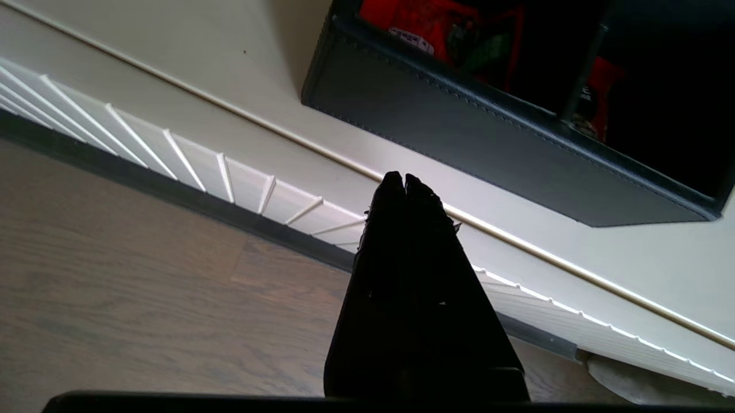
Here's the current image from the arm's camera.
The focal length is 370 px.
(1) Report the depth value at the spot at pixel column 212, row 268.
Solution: 0.527 m
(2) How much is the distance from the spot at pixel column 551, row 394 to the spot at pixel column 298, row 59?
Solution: 0.791 m
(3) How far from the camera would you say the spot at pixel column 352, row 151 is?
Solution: 0.158 m
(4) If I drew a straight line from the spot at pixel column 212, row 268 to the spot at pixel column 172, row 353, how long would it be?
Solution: 0.124 m
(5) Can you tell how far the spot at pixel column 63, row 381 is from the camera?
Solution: 0.458 m
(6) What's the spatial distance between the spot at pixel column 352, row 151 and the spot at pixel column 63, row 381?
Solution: 0.539 m
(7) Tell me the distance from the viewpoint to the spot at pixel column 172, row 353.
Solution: 0.499 m
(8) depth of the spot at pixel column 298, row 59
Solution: 0.151 m
